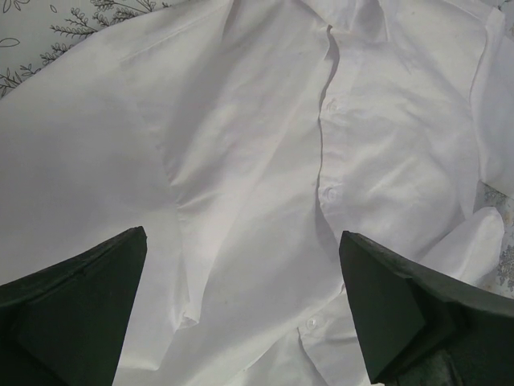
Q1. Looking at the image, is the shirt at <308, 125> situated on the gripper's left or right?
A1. Right.

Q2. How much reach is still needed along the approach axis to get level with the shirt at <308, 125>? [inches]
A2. 6.3in.

